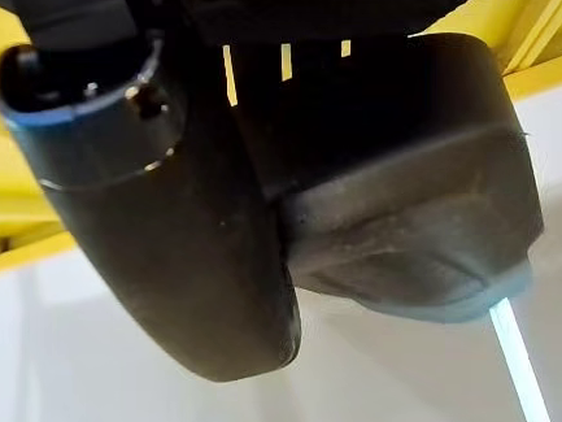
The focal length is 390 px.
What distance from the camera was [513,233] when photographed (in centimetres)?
9.2

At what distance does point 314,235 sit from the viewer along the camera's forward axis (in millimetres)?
81

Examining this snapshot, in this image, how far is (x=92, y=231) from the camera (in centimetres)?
5.9

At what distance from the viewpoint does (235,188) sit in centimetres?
6.4

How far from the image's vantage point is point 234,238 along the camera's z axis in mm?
66

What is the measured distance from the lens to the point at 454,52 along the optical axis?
0.267 feet

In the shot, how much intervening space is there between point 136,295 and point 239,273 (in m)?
0.02

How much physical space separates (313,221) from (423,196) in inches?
0.90

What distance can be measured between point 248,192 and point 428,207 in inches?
1.52

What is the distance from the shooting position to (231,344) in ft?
0.27

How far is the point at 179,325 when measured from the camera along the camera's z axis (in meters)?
0.08

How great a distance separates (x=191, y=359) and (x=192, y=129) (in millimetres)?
54

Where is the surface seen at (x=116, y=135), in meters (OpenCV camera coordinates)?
(-0.021, -0.010, 0.049)

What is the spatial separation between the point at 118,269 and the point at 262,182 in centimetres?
3.0

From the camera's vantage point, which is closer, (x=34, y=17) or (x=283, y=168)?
(x=34, y=17)

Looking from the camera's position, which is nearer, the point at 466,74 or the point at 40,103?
the point at 40,103

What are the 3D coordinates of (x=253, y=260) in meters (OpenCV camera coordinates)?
(-0.005, 0.009, 0.072)

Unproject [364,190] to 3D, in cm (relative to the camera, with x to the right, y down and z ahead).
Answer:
(1.6, -0.4, 7.7)

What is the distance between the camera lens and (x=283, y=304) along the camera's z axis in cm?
8.4

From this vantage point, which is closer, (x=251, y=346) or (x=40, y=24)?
(x=40, y=24)
